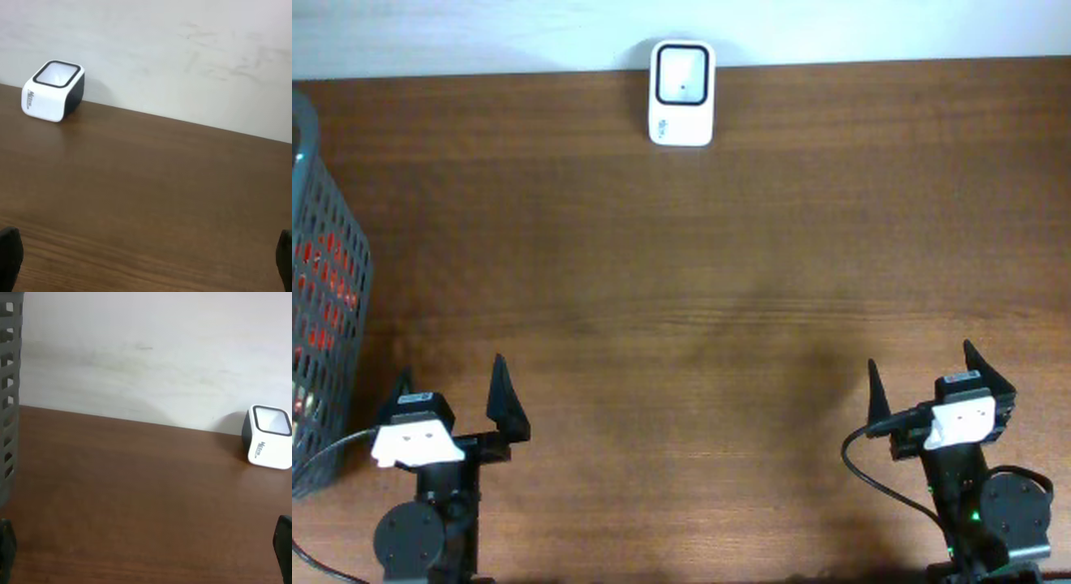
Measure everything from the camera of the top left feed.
Tell me if the scanner at (53,90) would slide into a 76 mm opening without touching the sides. Answer yes or no.
=> no
The scanner at (53,90) is how far from the camera? [mm] Just the number.
=> 497
